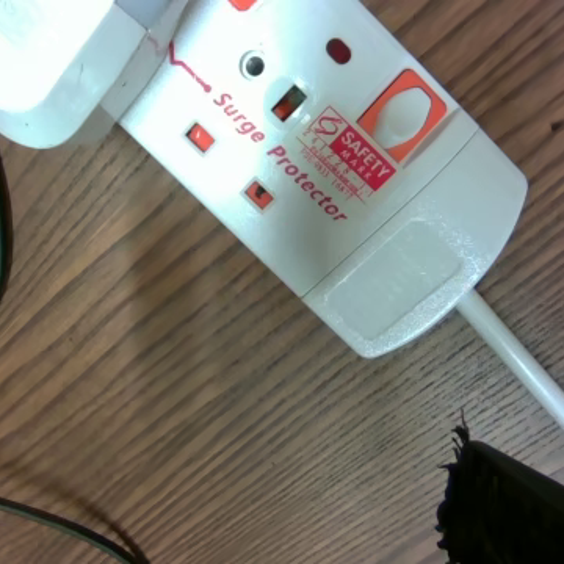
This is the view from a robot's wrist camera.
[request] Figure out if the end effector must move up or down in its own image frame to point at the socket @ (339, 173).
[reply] Up
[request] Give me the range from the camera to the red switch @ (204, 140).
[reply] 13.6 cm
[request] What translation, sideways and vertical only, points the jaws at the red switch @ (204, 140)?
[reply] 0.2 cm left; 4.9 cm up
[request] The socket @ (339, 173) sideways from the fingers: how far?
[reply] 3.4 cm right
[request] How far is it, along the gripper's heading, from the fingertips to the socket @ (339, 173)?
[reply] 6.1 cm
